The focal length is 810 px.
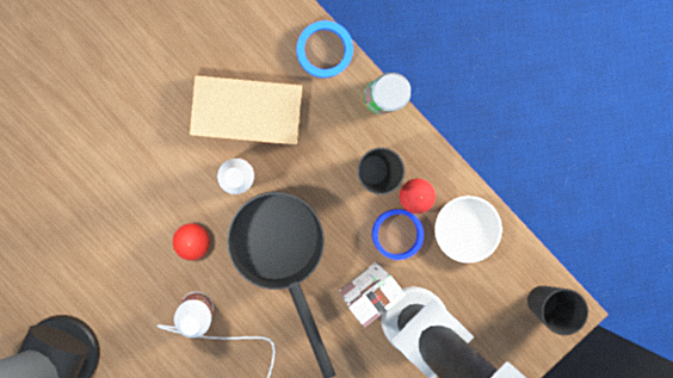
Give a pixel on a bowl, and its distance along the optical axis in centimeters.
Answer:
(468, 229), 153.9 centimeters

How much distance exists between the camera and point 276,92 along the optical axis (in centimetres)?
146.1

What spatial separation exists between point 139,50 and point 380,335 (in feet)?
2.270

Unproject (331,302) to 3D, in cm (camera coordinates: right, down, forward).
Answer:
(-1.1, 21.0, 152.4)

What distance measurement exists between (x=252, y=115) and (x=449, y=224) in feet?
1.371

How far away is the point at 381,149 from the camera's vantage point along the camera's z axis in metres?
1.429

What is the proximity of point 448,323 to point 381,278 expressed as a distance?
0.438ft

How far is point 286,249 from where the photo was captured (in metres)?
1.508

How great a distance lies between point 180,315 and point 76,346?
18.4 centimetres

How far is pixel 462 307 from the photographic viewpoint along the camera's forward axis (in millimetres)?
1548

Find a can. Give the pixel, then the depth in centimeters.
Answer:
[387,93], 139.6 centimeters

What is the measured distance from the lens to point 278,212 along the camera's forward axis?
150.3 cm

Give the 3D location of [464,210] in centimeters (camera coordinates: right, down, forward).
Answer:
(23.6, 3.9, 153.7)

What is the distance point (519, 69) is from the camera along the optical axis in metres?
2.357

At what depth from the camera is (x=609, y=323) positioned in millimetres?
2412

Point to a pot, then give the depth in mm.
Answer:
[281, 253], 1507 mm

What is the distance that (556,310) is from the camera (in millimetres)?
1552
